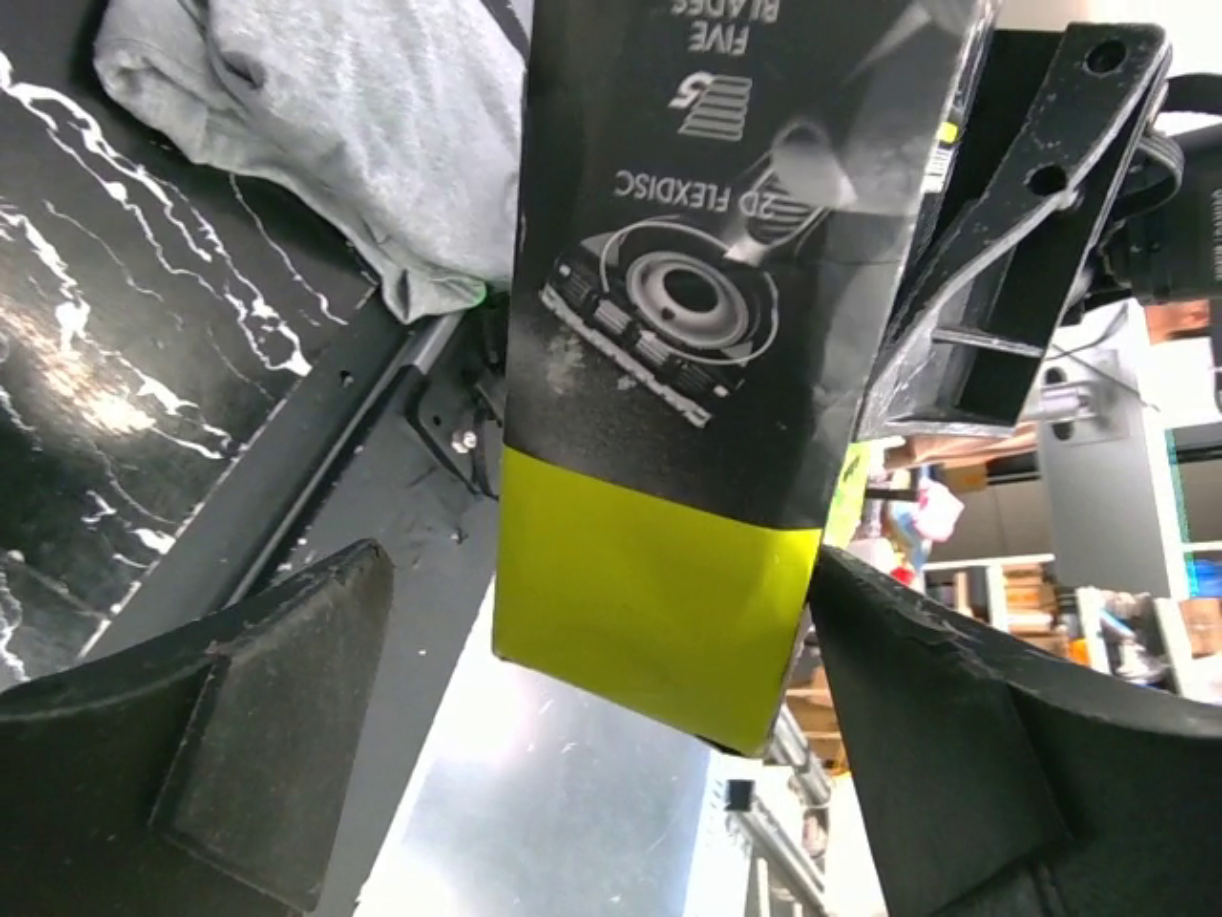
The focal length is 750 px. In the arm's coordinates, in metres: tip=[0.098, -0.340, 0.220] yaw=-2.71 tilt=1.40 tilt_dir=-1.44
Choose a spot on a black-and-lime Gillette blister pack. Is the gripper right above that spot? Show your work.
Black-and-lime Gillette blister pack: pixel (736, 161)
Going straight down, the gripper lands at: (67, 629)
Offset right in the picture ≈ -0.053 m (measured in the arm's xy plane; from this camera angle, the point appears right of the landing spot)
Offset up in the picture ≈ 0.035 m
Picture right, in the arm's axes = (cos(yaw), sin(yaw)) = (cos(-2.71), sin(-2.71)) = (-0.908, -0.418)
Picture up, in the arm's axes = (-sin(yaw), cos(yaw)) = (0.418, -0.908)
Move = offset right × picture right + offset up × picture up = -0.053 × (-0.908, -0.418) + 0.035 × (0.418, -0.908) = (0.063, -0.010) m
Target = tip + move = (0.098, -0.340) + (0.063, -0.010) = (0.161, -0.350) m
Distance to move = √(0.063² + (-0.010)²) = 0.064 m
Lined up (within 0.02 m)? 0.064 ≥ 0.02, so no
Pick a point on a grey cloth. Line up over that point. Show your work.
Grey cloth: pixel (375, 106)
Going straight down, the gripper lands at: (67, 629)
Offset right in the picture ≈ 0.057 m
Offset up in the picture ≈ 0.262 m
Picture right, in the arm's axes = (cos(yaw), sin(yaw)) = (cos(-2.71), sin(-2.71)) = (-0.908, -0.418)
Picture up, in the arm's axes = (-sin(yaw), cos(yaw)) = (0.418, -0.908)
Move = offset right × picture right + offset up × picture up = 0.057 × (-0.908, -0.418) + 0.262 × (0.418, -0.908) = (0.058, -0.262) m
Target = tip + move = (0.098, -0.340) + (0.058, -0.262) = (0.156, -0.602) m
Distance to move = √(0.058² + (-0.262)²) = 0.268 m
Lined up before moving (within 0.02 m)? 0.268 ≥ 0.02, so no
